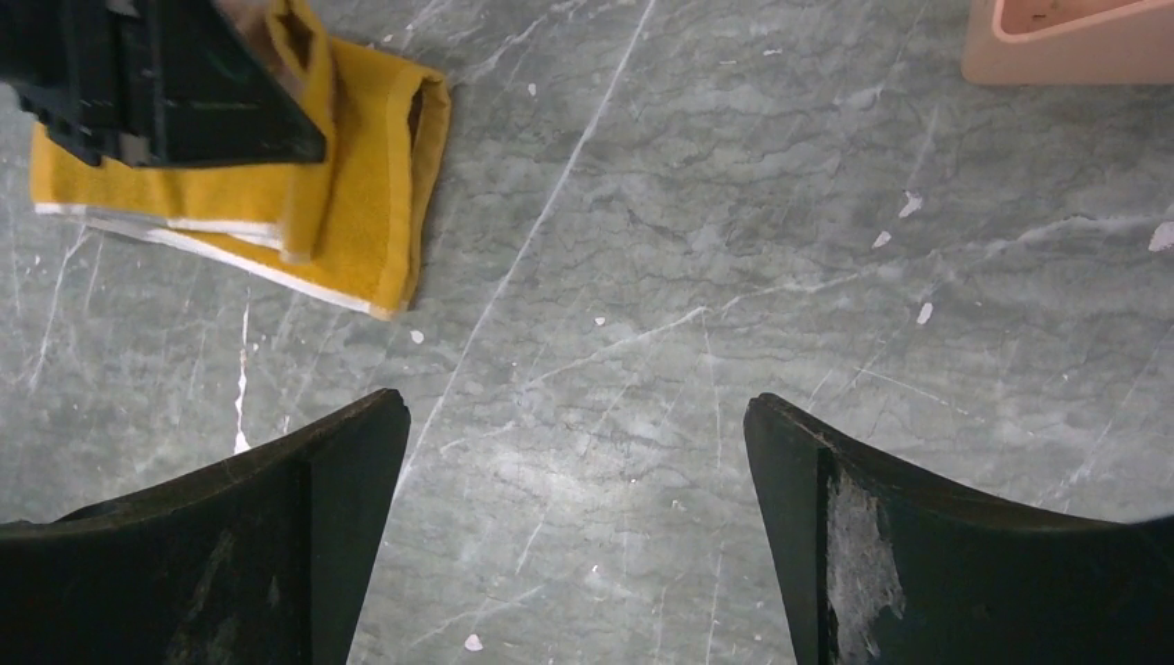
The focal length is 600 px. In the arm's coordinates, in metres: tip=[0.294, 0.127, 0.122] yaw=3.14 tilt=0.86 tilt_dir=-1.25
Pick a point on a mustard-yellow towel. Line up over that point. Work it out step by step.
Mustard-yellow towel: at (360, 270)
Spot straight below the gripper: (679, 356)
Gap right in the picture ~ -0.153 m
Gap up in the picture ~ 0.038 m
Picture right, in the arm's axes = (cos(yaw), sin(yaw)) = (cos(3.14), sin(3.14)) = (-1.000, 0.002)
Picture up, in the arm's axes = (-sin(yaw), cos(yaw)) = (-0.002, -1.000)
Move = gap right * picture right + gap up * picture up = -0.153 * (-1.000, 0.002) + 0.038 * (-0.002, -1.000) = (0.153, -0.038) m
New position = tip + move = (0.294, 0.127) + (0.153, -0.038) = (0.447, 0.089) m
Distance to move = sqrt(0.153**2 + (-0.038)**2) = 0.158 m
Already lined up (within 0.02 m)? 0.158 >= 0.02, so no
